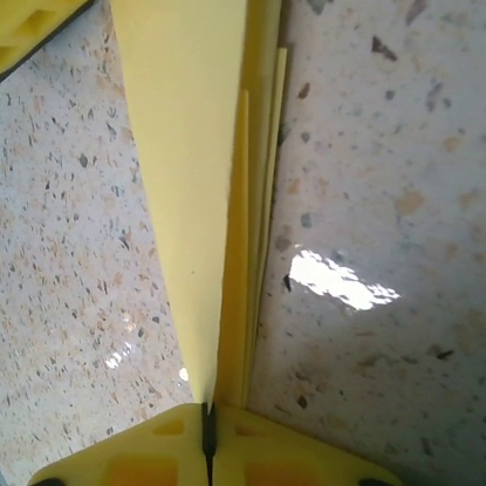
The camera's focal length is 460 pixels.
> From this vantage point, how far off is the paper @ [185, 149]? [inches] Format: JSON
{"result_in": 3.2}
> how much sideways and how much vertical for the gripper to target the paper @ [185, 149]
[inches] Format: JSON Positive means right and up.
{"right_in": -0.2, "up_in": 2.1}
